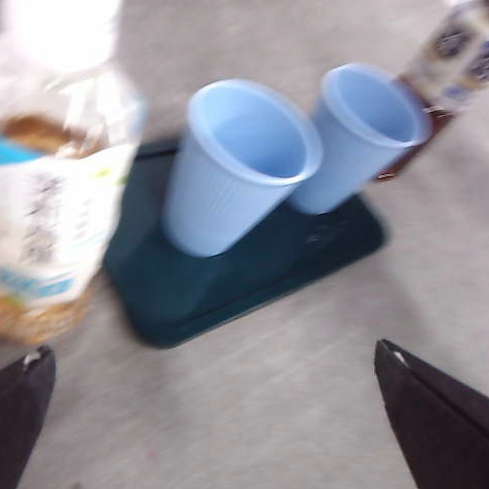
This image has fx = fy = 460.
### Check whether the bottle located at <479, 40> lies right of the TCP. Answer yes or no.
yes

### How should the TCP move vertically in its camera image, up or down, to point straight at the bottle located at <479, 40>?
up

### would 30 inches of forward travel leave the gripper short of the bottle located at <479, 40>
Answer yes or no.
no

